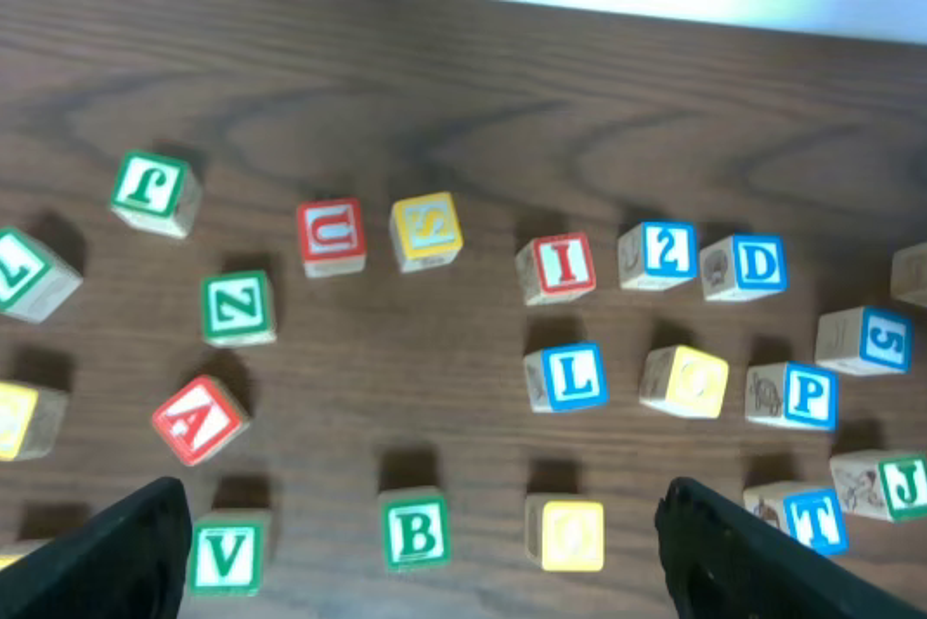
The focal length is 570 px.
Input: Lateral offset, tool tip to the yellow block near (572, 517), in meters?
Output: Estimate: 0.072 m to the right.
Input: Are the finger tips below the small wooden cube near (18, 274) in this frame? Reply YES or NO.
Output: YES.
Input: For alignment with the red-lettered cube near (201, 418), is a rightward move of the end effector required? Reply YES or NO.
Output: NO
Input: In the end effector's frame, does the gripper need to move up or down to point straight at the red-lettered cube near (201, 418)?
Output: Shift down.
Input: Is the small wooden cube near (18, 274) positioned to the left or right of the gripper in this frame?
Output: Easy: left.
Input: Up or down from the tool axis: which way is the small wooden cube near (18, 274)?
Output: The gripper should go down.
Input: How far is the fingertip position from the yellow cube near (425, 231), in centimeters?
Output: Estimated at 19.9 cm.
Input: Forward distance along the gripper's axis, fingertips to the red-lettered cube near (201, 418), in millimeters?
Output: Roughly 133 mm.
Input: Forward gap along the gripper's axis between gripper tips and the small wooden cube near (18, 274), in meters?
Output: Still 0.162 m.
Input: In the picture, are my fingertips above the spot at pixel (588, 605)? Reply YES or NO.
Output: YES.
